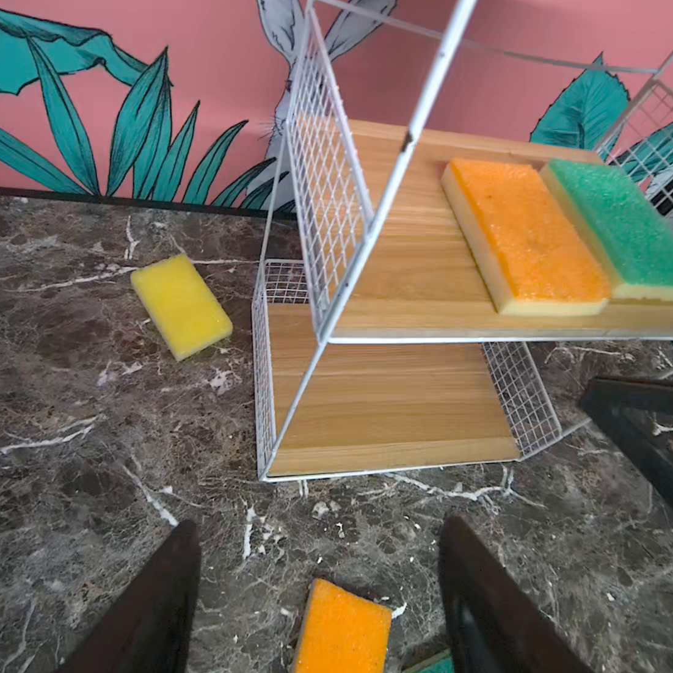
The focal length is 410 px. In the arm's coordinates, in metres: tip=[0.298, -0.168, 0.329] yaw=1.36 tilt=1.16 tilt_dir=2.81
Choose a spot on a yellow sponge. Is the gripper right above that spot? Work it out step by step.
Yellow sponge: pixel (182, 305)
Spot straight below the gripper: (220, 624)
Error right in the picture ≈ -0.082 m
Error up in the picture ≈ 0.273 m
Picture right, in the arm's axes = (cos(yaw), sin(yaw)) = (cos(1.36), sin(1.36)) = (0.209, 0.978)
Picture up, in the arm's axes = (-sin(yaw), cos(yaw)) = (-0.978, 0.209)
Move = error right · picture right + error up · picture up = -0.082 · (0.209, 0.978) + 0.273 · (-0.978, 0.209) = (-0.284, -0.023) m
New position = tip + move = (0.298, -0.168) + (-0.284, -0.023) = (0.014, -0.191) m
Length of the move = √((-0.284)² + (-0.023)²) = 0.285 m
Lined up (within 0.02 m)? 0.285 ≥ 0.02, so no
